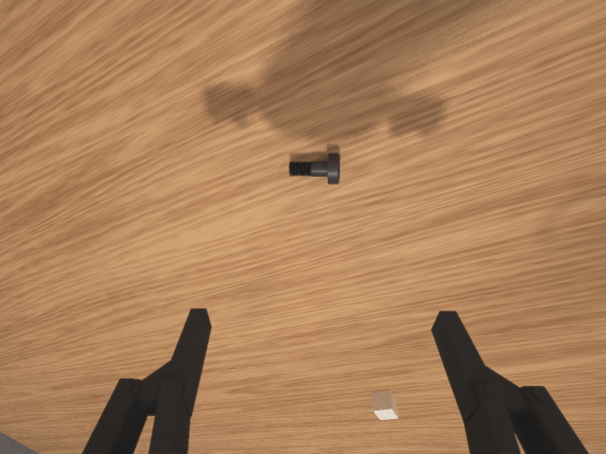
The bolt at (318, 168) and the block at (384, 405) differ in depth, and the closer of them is the bolt.
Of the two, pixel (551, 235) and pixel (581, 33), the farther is pixel (551, 235).
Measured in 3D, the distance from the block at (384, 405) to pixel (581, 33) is 40 cm.
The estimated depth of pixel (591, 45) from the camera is 20 cm.
